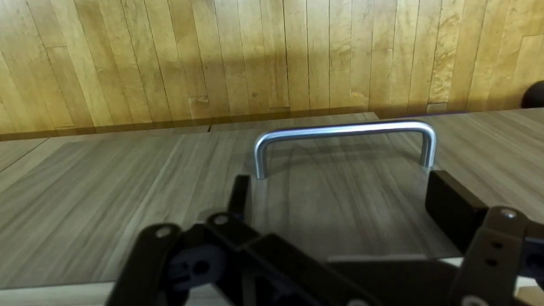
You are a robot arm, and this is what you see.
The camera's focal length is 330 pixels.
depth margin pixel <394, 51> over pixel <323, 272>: 0.80 meters
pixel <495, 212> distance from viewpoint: 0.11 meters
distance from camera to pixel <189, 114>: 0.95 meters
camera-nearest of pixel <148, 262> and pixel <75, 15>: pixel <148, 262>
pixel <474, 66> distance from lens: 0.90 meters
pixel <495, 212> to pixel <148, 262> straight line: 0.11 meters
